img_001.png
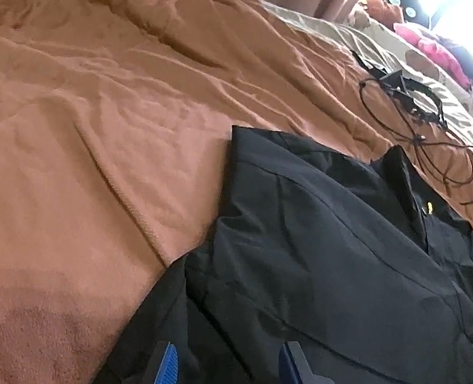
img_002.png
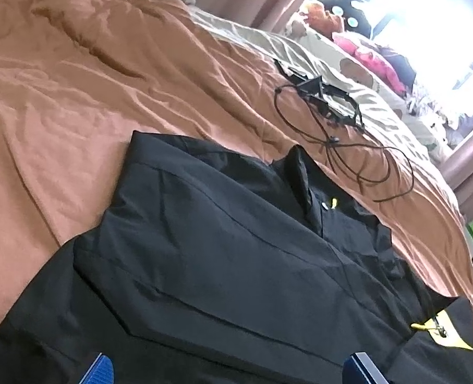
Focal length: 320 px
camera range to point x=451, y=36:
166.7 cm
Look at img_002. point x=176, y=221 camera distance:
28.6 cm
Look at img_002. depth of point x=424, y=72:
153.4 cm
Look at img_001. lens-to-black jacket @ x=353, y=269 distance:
24.6 cm
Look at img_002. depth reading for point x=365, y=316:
34.1 cm
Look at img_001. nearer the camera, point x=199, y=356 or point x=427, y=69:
point x=199, y=356
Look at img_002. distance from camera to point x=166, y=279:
23.5 cm
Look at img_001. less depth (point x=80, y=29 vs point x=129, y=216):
point x=129, y=216
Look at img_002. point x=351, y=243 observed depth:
45.8 cm
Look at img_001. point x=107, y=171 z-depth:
24.4 cm
